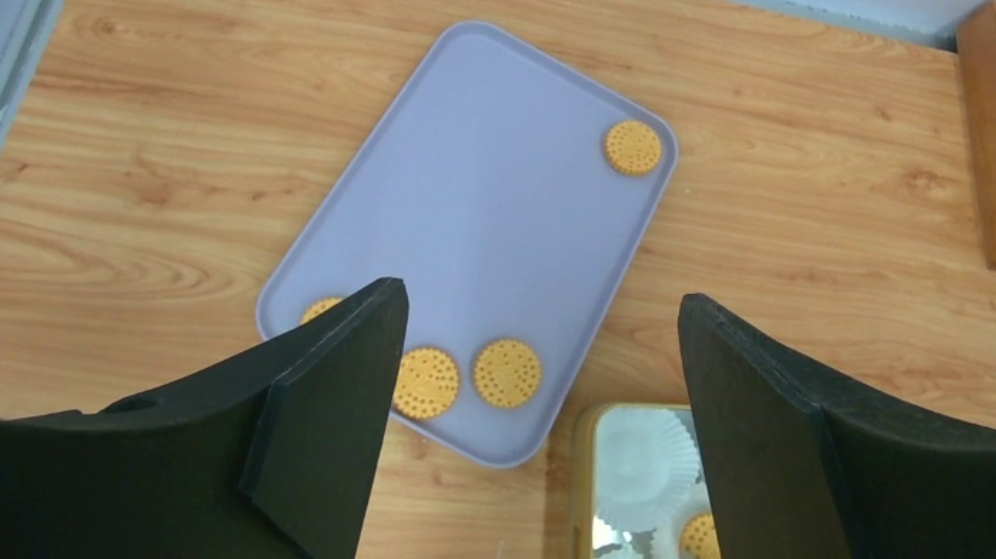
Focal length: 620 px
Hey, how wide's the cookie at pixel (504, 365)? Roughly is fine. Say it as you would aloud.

Forty-seven millimetres

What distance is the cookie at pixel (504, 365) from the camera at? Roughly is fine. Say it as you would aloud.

Four hundred thirty-six millimetres

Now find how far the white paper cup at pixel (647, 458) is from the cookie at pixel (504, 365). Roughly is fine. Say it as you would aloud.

One hundred eighteen millimetres

